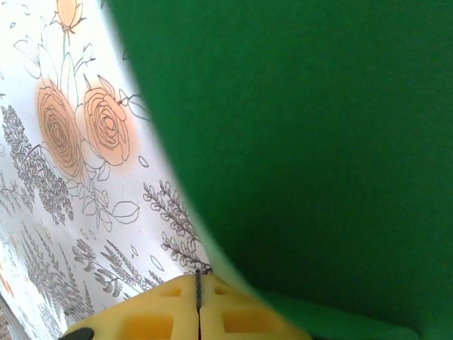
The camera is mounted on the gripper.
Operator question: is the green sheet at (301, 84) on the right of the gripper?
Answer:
yes
